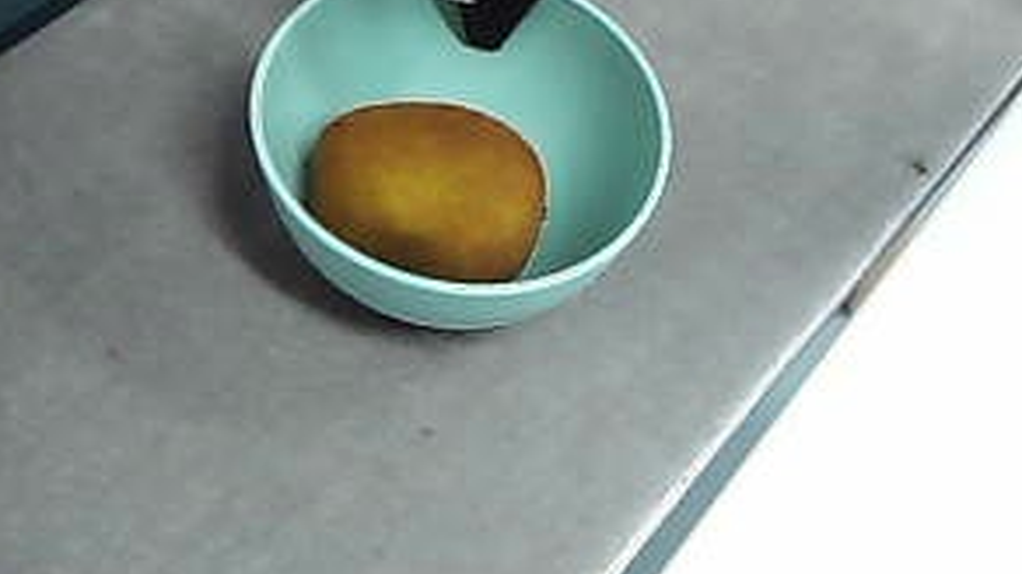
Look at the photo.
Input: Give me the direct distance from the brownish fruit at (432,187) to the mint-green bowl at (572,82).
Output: 7.3 centimetres
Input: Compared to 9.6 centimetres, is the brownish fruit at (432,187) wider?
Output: Nope
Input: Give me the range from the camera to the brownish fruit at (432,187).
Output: 45.7 centimetres
